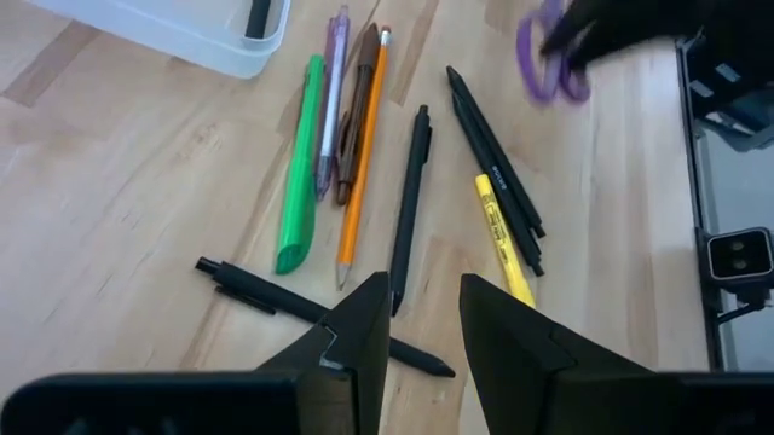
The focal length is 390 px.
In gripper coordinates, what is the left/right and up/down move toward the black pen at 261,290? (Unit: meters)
left 0.079 meters, down 0.049 meters
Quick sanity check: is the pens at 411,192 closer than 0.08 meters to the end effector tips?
no
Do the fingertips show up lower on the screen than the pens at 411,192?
yes
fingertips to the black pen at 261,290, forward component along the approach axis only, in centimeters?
~8.7 centimeters
